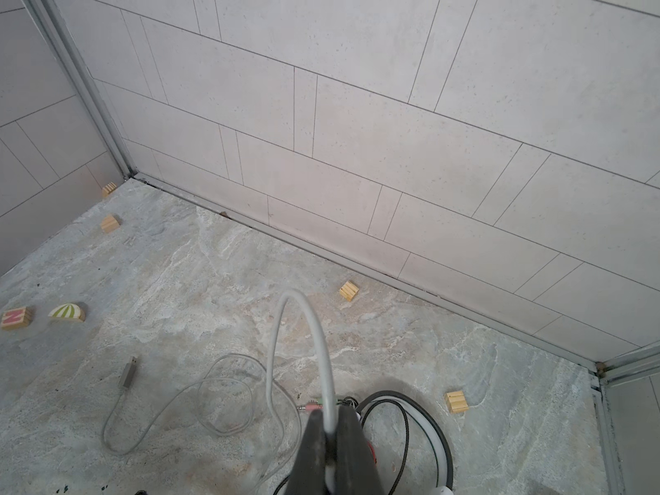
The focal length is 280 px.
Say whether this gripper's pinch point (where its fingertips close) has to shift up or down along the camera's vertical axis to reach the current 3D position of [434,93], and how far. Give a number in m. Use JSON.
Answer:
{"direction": "up", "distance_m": 0.245}

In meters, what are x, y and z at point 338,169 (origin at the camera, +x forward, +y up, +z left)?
(0.517, 0.131, -0.015)

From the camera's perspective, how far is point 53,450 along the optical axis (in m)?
0.38

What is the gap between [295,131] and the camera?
1.639 feet

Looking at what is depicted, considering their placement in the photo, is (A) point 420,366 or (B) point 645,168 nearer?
(B) point 645,168

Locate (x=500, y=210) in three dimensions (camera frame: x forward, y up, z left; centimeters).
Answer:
(44.6, 5.4, -27.3)

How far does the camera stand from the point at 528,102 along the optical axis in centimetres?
34.6

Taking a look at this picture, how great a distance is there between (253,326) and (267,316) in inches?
1.22

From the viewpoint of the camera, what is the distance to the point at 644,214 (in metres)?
0.37

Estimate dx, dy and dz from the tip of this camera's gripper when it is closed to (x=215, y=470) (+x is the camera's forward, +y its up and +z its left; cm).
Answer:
(29.2, -24.4, 16.4)

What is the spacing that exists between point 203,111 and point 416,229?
1.504 ft

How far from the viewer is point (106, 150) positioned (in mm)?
692

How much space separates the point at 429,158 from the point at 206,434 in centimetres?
52.1

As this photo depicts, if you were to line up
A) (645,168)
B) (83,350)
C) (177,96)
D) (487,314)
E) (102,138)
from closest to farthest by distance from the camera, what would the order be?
(645,168), (83,350), (177,96), (487,314), (102,138)

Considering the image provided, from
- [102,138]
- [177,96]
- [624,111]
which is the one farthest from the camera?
[102,138]

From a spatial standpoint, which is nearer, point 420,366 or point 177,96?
point 420,366

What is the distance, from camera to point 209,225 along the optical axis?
65.0 centimetres

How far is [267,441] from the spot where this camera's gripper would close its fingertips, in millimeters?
401

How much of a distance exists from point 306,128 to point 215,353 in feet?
1.30

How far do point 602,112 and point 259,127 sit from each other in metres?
0.49

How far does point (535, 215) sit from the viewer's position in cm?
43.0

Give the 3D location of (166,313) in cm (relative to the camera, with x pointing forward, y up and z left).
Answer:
(51.4, -11.5, 30.5)

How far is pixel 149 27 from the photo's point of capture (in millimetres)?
475

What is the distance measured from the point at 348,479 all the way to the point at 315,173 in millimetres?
516

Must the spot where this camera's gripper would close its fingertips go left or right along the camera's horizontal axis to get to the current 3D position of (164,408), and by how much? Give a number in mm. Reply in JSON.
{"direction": "left", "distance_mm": 258}

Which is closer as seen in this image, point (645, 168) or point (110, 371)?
point (645, 168)

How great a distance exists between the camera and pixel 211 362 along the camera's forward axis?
0.47m
